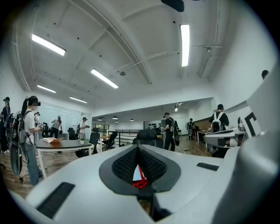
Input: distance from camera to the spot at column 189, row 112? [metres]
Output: 4.88 m
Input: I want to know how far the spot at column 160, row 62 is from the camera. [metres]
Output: 2.24 m
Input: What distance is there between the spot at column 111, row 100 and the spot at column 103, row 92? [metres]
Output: 0.88 m
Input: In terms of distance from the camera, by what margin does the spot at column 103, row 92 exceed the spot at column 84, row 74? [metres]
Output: 1.89 m
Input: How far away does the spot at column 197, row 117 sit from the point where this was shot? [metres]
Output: 4.19 m
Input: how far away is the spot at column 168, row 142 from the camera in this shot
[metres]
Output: 2.29 m
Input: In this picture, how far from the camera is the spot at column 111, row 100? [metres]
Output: 4.57 m
